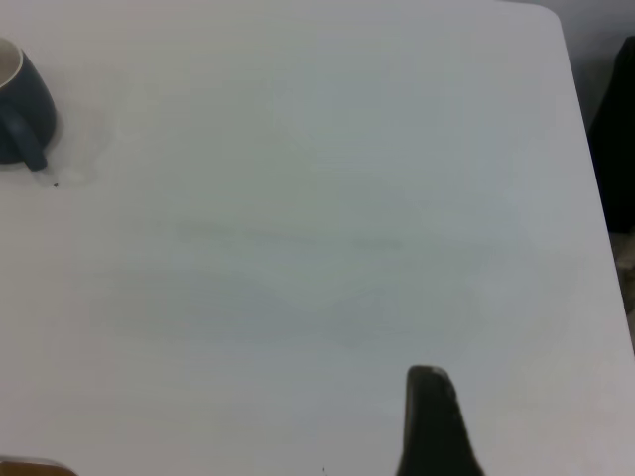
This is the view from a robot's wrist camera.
Relative to the camera, is point (x=560, y=44) nearer than point (x=75, y=449)? -> Nope
Does the camera see point (x=178, y=413) at a greater distance than point (x=472, y=86)? -> Nope
Tell me the distance from the viewpoint to point (x=304, y=159). Report lengths in cm. A rough figure will do. -> Roughly 58 cm from the viewpoint.
Point (x=28, y=420) is less than 62 cm from camera, true? -> Yep
Give me the depth of point (x=410, y=172). Report lengths in cm. A rough figure will do. -> Close to 58 cm.
